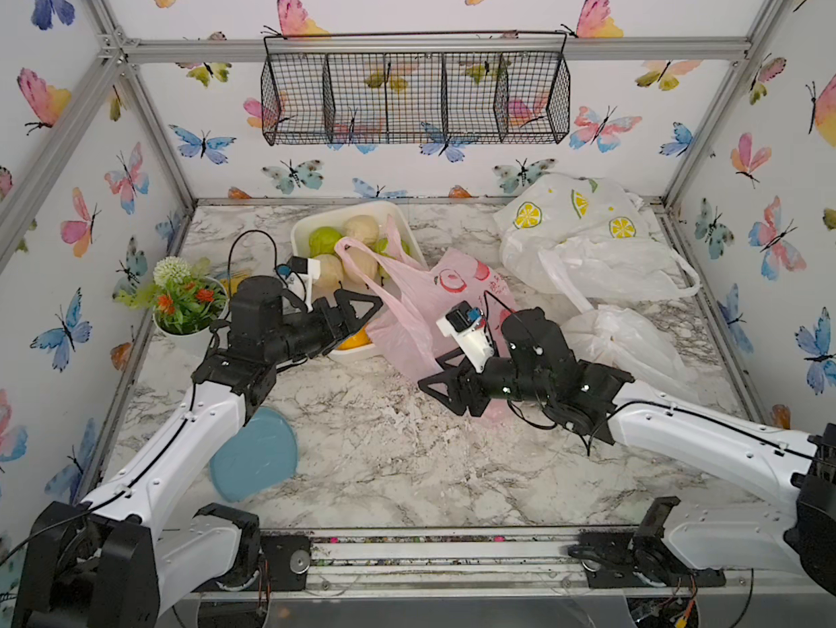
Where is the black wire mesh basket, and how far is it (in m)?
(516, 87), 0.995 m
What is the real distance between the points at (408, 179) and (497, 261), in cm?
30.3
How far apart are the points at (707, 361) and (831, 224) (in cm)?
31.8
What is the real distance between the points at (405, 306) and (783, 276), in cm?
69.8
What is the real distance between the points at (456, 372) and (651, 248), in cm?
63.5
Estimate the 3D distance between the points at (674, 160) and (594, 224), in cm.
26.0
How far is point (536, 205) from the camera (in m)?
1.078
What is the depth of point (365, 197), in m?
1.271
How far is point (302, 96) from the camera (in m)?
1.009
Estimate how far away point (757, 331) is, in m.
1.033
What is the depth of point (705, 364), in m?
0.961
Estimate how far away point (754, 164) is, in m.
0.981
